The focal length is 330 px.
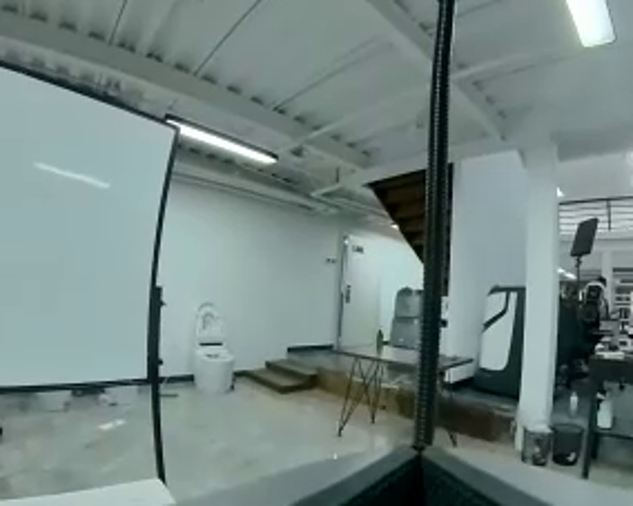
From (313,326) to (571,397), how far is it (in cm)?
405.0

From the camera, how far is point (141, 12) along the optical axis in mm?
2113

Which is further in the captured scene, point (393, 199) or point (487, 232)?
point (393, 199)

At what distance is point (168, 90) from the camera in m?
2.769

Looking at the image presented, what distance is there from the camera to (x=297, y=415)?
10.627 ft

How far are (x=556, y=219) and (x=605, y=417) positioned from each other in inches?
63.29

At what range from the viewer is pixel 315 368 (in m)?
4.488

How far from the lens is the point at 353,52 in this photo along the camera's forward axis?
2363 mm

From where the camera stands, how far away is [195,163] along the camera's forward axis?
425.0 cm

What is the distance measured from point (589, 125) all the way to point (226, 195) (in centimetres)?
432.5

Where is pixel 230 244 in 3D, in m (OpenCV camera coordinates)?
(-1.182, -0.127, 4.761)

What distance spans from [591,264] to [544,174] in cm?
423.7

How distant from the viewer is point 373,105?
9.041 ft

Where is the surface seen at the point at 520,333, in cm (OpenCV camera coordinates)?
(187.3, 75.0, 267.9)

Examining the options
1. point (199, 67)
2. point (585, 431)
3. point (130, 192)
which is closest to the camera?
point (130, 192)

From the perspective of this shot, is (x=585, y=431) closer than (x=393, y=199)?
Yes

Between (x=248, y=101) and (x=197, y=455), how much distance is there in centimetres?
304.9

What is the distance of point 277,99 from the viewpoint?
316.5cm

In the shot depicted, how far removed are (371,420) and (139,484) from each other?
261.6 cm

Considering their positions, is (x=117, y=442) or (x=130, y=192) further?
(x=117, y=442)

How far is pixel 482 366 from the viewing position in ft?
9.755

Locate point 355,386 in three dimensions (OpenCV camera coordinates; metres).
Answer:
(0.404, 1.549, 3.713)

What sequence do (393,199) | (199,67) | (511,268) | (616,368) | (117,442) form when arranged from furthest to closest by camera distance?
(393,199), (511,268), (199,67), (117,442), (616,368)
